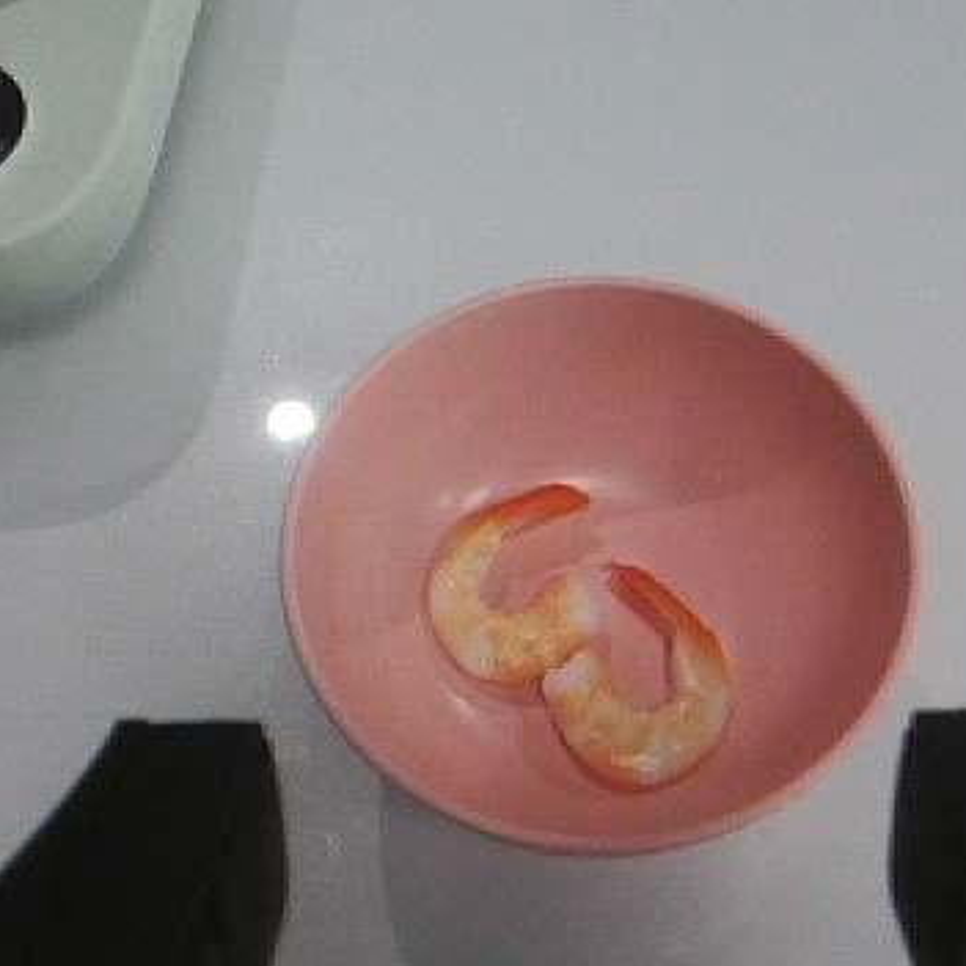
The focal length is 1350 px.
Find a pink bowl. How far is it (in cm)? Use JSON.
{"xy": [741, 474], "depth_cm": 33.4}
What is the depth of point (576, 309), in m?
0.325
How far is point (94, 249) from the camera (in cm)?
34.7
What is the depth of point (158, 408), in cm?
37.4
